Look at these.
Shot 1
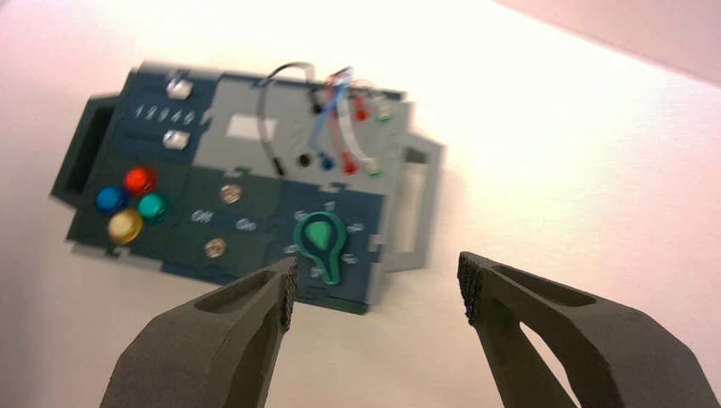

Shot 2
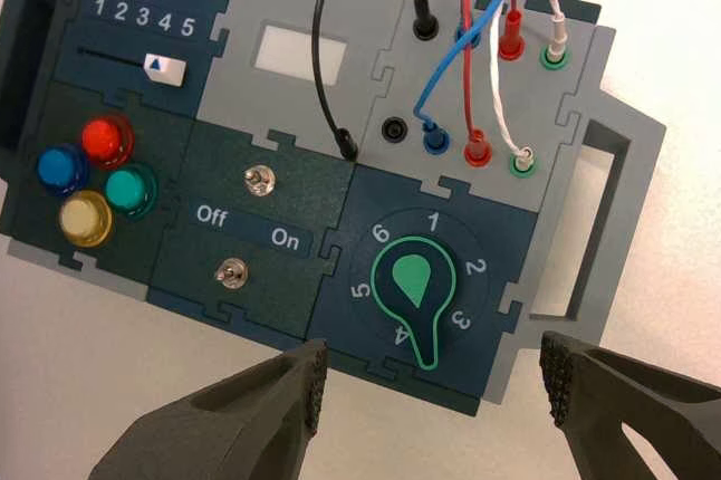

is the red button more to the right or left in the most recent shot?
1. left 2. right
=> 1. left
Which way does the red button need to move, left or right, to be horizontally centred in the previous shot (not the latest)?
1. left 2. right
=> 2. right
